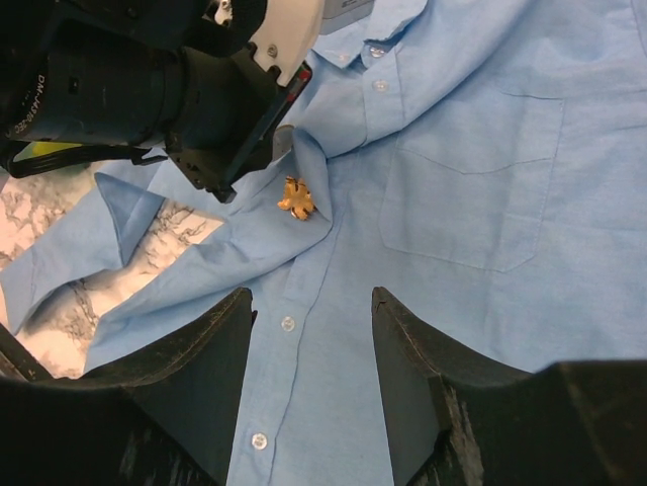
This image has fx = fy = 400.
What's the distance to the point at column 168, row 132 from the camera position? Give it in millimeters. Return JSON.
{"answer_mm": 185}
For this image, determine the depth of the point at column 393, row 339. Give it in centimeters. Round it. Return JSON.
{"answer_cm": 10}
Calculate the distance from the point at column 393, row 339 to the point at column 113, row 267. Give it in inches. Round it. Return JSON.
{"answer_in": 15}
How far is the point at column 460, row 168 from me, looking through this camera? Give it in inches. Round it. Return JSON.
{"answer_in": 11}
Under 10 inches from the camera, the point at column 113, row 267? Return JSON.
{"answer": false}
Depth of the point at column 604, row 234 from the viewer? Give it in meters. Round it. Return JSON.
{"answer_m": 0.24}
